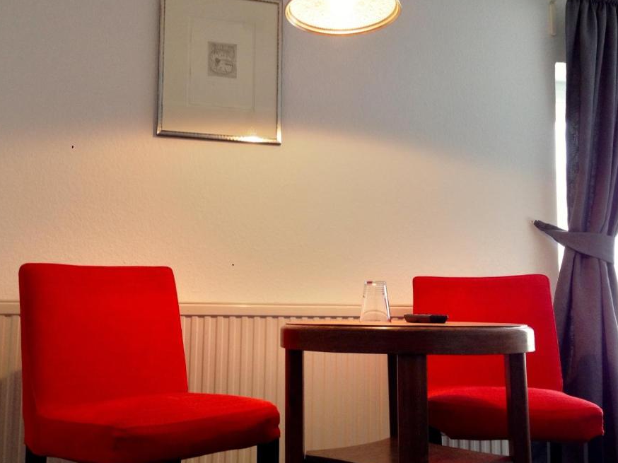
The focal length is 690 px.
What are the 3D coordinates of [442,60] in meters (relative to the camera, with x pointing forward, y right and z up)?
(2.88, 0.56, 0.72)

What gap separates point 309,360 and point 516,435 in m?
0.93

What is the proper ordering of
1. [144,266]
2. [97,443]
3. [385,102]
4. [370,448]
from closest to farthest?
[97,443]
[370,448]
[144,266]
[385,102]

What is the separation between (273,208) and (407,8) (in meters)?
1.03

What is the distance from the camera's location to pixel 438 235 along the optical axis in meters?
2.77

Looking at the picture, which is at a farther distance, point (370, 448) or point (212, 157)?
point (212, 157)

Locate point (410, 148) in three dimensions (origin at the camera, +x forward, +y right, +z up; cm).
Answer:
(279, 41, 34)

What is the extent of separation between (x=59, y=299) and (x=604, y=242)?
6.93 feet

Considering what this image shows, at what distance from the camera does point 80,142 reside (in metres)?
2.45

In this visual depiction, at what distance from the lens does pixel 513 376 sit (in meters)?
1.73

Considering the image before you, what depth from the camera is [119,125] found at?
2.49 meters

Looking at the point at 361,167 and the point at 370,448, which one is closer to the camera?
the point at 370,448

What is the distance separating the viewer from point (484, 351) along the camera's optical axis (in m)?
1.60

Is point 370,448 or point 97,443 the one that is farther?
point 370,448

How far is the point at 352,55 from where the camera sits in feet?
9.09

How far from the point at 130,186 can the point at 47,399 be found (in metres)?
0.94

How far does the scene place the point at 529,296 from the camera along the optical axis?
239 cm

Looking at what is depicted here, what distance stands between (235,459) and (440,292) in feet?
3.02

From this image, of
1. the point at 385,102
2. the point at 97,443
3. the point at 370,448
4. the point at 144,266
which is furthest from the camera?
the point at 385,102

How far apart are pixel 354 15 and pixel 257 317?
3.54ft

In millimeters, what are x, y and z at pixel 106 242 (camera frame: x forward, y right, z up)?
(2432, -719, -40)

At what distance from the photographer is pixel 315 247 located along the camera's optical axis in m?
2.63

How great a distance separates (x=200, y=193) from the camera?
2538mm
